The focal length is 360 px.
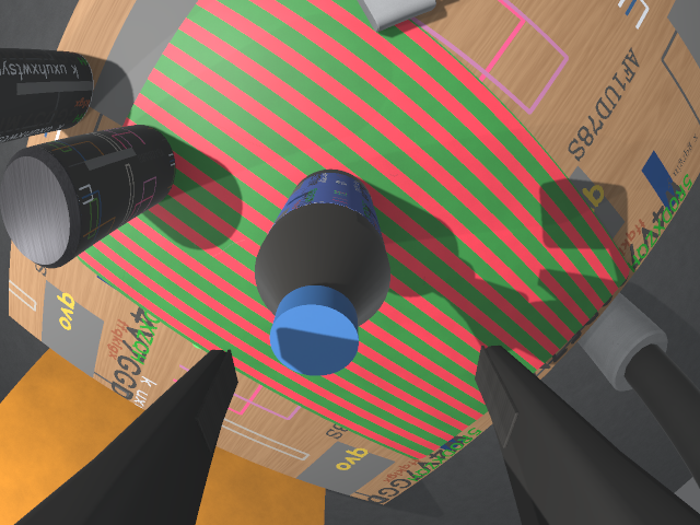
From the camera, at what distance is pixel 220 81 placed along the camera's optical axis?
8.70 inches

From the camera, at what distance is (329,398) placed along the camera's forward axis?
339 millimetres

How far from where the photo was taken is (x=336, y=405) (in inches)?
13.50

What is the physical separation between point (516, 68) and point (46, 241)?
31.6 cm

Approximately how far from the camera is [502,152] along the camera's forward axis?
244 millimetres

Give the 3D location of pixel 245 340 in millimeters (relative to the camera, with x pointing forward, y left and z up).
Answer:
(309, 93, -70)

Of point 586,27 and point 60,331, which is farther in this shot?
point 60,331

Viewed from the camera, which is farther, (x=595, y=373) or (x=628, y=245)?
(x=595, y=373)

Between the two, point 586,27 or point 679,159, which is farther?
point 679,159

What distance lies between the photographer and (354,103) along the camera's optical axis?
23.0 cm

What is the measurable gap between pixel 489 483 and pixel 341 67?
6.405 feet

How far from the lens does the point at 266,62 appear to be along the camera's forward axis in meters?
0.22

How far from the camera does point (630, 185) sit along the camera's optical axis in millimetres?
253

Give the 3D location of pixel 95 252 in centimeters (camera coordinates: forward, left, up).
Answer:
(27.2, 23.0, 0.9)

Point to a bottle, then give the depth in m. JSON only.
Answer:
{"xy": [323, 264], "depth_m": 0.134}

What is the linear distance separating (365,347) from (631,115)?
0.32 m

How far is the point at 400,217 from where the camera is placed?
0.868ft

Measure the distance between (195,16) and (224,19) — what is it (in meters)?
0.02

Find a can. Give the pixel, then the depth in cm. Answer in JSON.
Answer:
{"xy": [82, 189], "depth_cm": 13.9}
